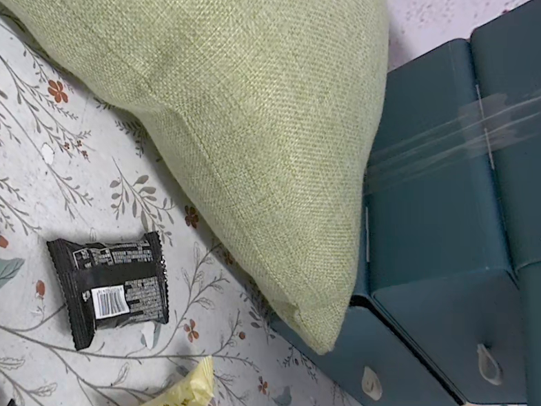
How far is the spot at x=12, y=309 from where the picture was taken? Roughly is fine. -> It's 19 cm away.
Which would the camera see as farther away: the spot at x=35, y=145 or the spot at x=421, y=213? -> The spot at x=421, y=213 is farther.
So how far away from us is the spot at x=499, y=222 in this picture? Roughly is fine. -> Close to 33 cm.
